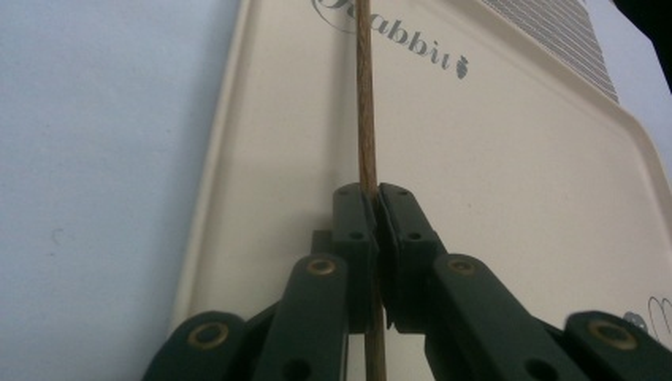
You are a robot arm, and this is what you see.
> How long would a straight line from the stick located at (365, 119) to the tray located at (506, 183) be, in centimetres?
10.1
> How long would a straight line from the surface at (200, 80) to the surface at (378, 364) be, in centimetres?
9.9
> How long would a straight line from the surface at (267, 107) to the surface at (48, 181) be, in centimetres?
6.5
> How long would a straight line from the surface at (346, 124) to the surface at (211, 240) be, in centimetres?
6.9
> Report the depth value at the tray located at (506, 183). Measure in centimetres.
18.9
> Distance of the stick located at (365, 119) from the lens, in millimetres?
134
